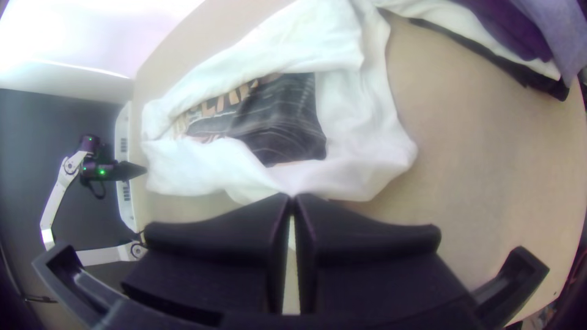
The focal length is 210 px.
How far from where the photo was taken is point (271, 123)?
0.27 meters

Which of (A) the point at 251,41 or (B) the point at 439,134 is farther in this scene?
(A) the point at 251,41

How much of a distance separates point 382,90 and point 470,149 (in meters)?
0.12

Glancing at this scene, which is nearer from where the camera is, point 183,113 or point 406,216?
point 406,216

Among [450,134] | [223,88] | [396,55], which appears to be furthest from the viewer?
[223,88]

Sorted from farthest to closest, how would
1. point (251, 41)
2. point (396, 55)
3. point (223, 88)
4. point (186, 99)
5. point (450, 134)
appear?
1. point (186, 99)
2. point (223, 88)
3. point (251, 41)
4. point (396, 55)
5. point (450, 134)

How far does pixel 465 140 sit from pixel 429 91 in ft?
0.22

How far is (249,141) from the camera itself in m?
0.29

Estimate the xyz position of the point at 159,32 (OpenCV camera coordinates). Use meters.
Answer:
(-0.547, -0.441, 0.644)

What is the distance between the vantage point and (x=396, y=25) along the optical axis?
20.8 cm

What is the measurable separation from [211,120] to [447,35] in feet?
1.27

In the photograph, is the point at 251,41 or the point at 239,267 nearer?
the point at 239,267

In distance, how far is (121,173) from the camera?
416 mm

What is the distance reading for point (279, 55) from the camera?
24.2 cm

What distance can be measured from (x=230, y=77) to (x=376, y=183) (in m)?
0.26

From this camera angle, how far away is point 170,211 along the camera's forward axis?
443 millimetres

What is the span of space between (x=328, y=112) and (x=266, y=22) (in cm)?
15.3

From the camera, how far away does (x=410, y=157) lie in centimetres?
19.2

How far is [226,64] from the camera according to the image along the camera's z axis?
305 millimetres

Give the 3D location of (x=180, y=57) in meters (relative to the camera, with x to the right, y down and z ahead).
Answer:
(-0.295, -0.215, 0.460)

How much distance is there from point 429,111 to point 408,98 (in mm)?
28

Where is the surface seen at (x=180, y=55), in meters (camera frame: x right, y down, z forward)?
(-0.298, -0.221, 0.462)

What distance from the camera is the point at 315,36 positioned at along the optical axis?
22.0 cm
